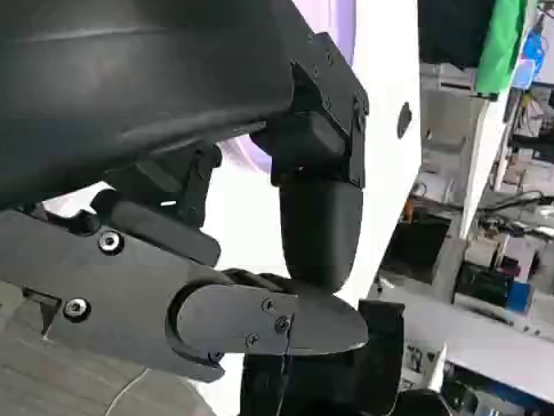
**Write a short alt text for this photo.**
Robot hand above a white table

**Measure how far the surface at <35, 373> and the point located at <334, 1> are from each other. Measure in meters.**
1.16 meters.

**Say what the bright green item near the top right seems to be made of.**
It seems to be made of fabric.

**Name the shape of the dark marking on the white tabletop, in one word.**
Oval

**Is the surface at <374, 236> further back in the scene than the point located at <334, 1>?**
Yes.

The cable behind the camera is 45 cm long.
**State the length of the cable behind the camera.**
45 cm

**What's the depth of the surface at <505, 207> in this frame, in meters?**
2.37 meters.

